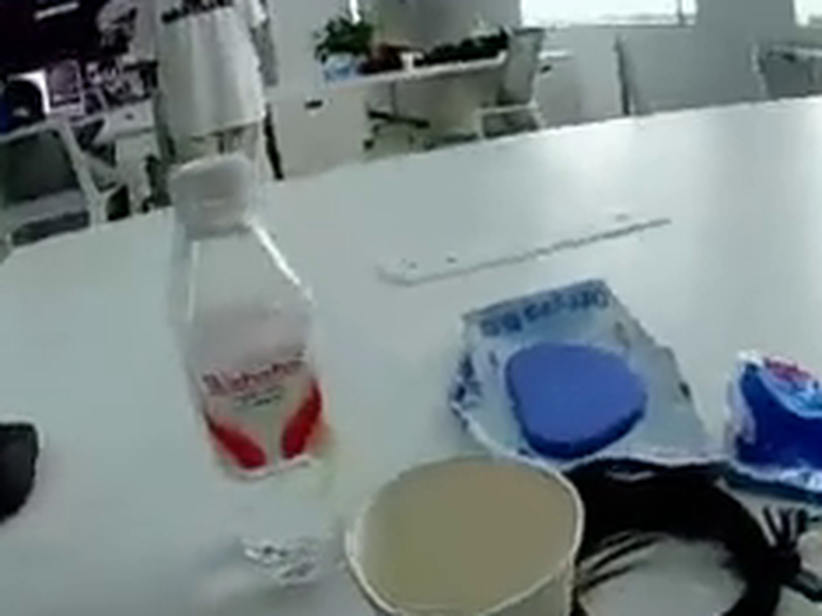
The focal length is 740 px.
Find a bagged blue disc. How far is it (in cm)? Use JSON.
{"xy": [571, 393], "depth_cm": 40.6}
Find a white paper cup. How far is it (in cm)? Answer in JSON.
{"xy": [463, 544], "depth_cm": 23.8}
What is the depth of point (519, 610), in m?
0.18
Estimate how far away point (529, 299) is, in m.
0.49
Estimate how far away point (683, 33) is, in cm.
330.4
